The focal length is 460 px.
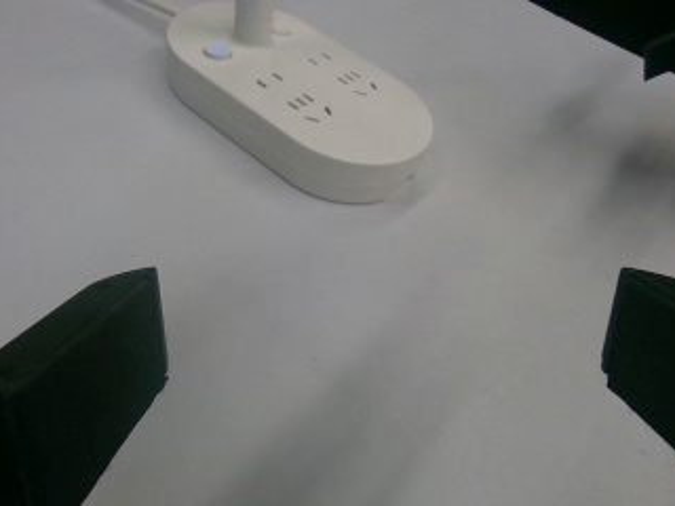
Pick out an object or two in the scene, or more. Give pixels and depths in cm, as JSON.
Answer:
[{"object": "small lit button", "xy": [214, 51], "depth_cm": 26.2}]

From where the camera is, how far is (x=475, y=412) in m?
0.197

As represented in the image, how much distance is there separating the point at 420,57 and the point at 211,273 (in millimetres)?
271

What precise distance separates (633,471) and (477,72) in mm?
312

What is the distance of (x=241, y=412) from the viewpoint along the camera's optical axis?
17.7cm

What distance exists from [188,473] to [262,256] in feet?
0.328

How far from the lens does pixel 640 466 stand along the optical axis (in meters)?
0.197

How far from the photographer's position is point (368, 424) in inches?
7.26

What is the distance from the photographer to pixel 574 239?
28.0 centimetres

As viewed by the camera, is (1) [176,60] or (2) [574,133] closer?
(1) [176,60]

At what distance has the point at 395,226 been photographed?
0.834 feet

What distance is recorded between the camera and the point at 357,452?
177 mm

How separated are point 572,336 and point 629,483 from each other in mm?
70

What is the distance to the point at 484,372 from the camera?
21.0cm

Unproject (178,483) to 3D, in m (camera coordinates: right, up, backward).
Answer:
(-0.055, -0.080, -0.158)

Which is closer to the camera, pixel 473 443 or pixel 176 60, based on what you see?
pixel 473 443

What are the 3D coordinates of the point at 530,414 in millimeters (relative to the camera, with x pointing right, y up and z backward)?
(86, -72, -202)

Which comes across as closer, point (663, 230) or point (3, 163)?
point (3, 163)
